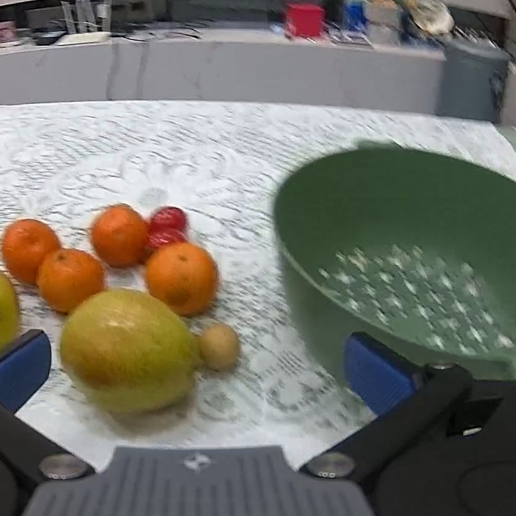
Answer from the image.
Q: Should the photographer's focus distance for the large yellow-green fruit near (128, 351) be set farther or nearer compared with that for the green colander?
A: nearer
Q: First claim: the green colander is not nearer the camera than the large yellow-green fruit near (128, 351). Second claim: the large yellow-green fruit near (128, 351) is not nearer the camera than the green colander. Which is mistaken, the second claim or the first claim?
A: the second claim
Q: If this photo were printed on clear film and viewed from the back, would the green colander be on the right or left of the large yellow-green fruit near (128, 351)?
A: left
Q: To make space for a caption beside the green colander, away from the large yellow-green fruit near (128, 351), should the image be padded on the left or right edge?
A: right
